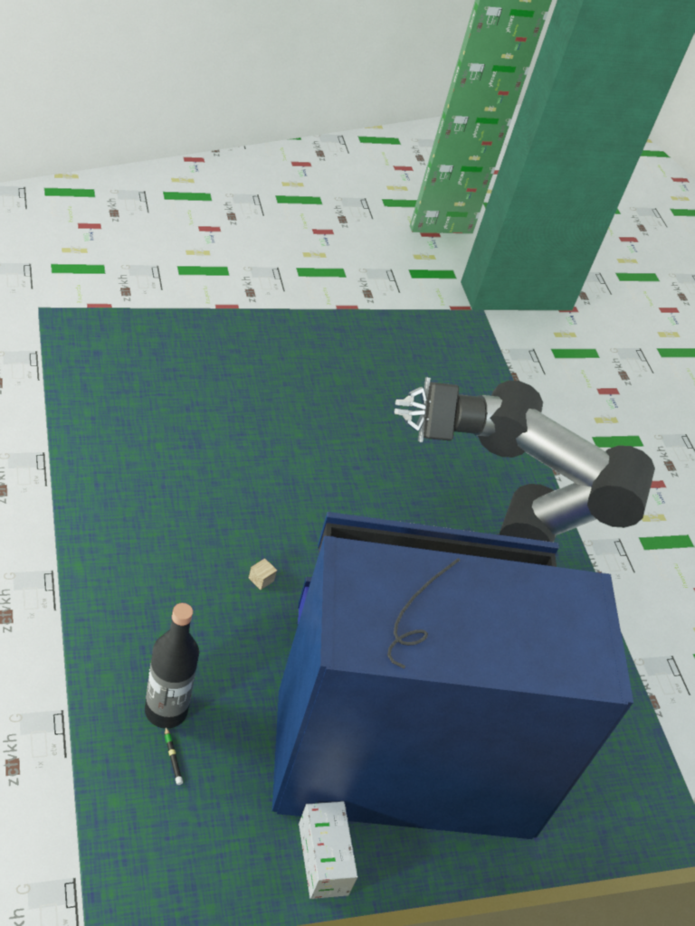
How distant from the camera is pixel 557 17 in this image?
10.968ft

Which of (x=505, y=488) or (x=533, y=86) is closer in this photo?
(x=505, y=488)

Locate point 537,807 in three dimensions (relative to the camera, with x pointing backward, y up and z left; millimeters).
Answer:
(-1970, -570, -315)

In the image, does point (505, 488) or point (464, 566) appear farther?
point (505, 488)

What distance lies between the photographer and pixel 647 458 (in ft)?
7.233

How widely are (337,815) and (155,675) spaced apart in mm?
376

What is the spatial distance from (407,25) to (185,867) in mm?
3371

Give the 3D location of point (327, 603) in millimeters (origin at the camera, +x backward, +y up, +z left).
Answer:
(-1744, -206, 30)

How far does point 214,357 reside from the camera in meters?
2.705

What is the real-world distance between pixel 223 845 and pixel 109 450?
879mm

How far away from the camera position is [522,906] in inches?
62.66

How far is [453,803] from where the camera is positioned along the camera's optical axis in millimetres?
1963

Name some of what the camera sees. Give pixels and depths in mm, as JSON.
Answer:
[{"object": "box", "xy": [328, 850], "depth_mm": 1894}, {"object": "cube", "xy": [262, 573], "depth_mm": 2282}]

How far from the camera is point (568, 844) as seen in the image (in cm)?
206.7

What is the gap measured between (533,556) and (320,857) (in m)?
0.624

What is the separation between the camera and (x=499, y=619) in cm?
178.7

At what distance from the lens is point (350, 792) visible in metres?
1.939

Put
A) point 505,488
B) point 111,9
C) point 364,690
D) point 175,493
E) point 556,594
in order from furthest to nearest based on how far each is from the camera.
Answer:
1. point 111,9
2. point 505,488
3. point 175,493
4. point 556,594
5. point 364,690
